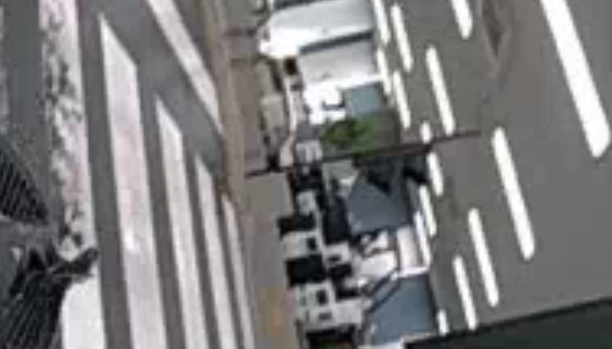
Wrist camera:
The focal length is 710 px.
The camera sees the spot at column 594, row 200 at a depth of 4.73 metres.
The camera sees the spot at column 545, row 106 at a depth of 5.46 metres.
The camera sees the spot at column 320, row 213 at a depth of 9.90 metres.
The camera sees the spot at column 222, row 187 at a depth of 6.51 metres.
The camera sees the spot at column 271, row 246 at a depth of 7.44 metres.
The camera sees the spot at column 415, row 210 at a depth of 10.50 metres.
